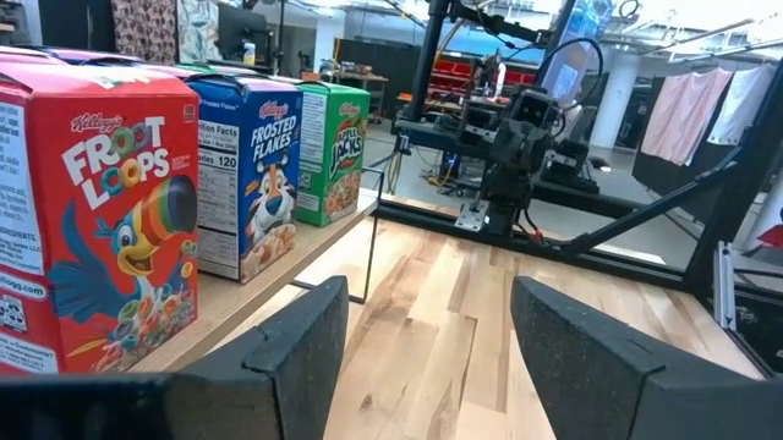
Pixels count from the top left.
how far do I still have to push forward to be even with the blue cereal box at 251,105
13.4 centimeters.

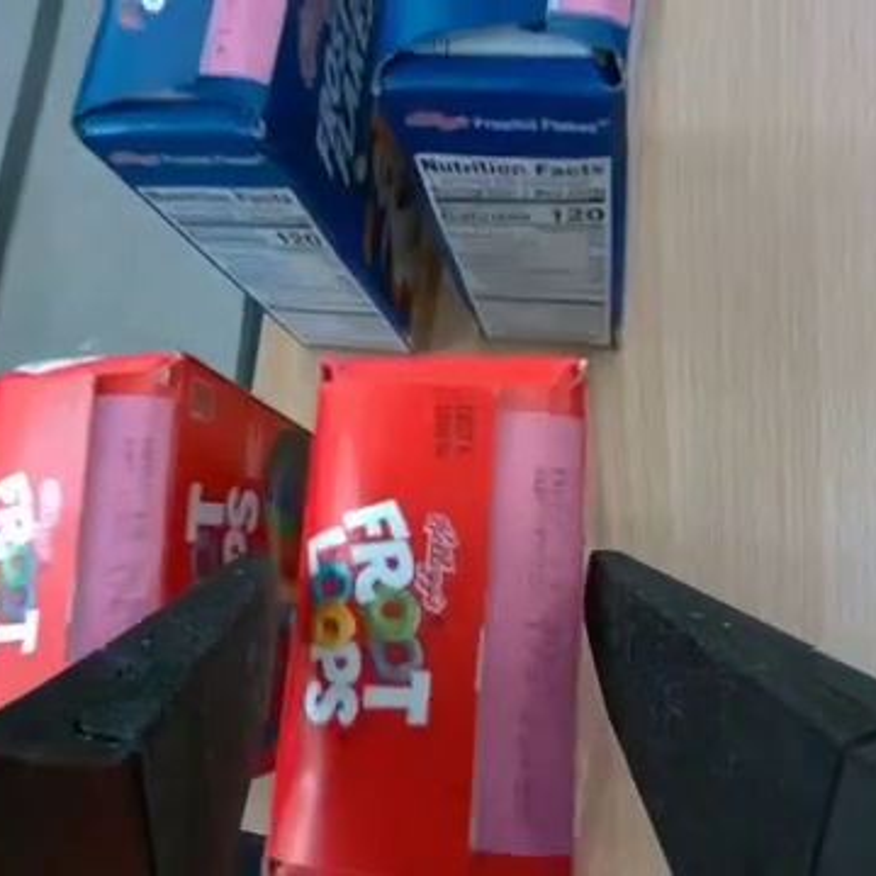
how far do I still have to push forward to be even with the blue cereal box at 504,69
3.8 centimeters.

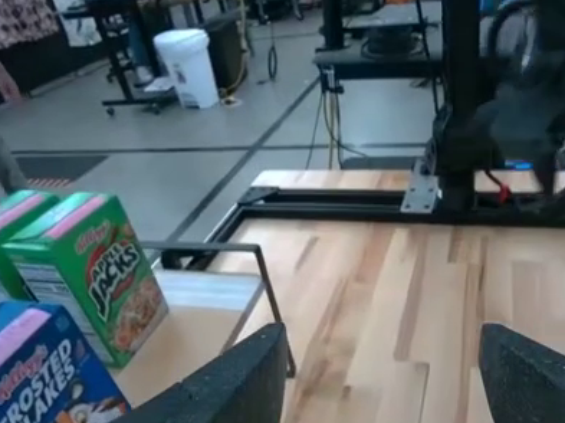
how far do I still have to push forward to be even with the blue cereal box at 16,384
8.9 centimeters.

